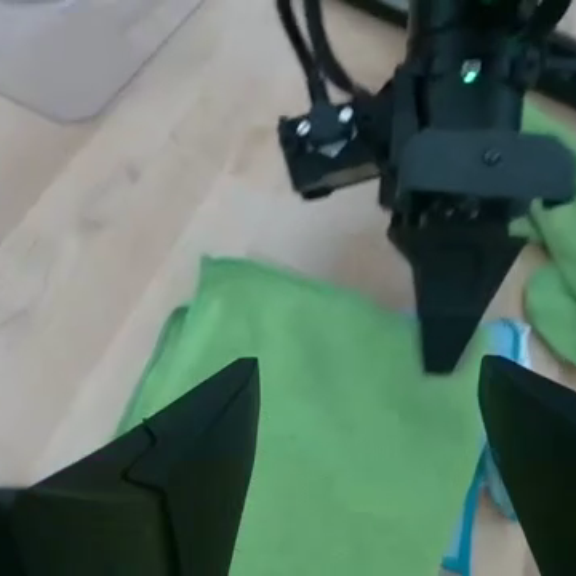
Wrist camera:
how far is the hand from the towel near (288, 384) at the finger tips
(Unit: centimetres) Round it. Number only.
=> 18
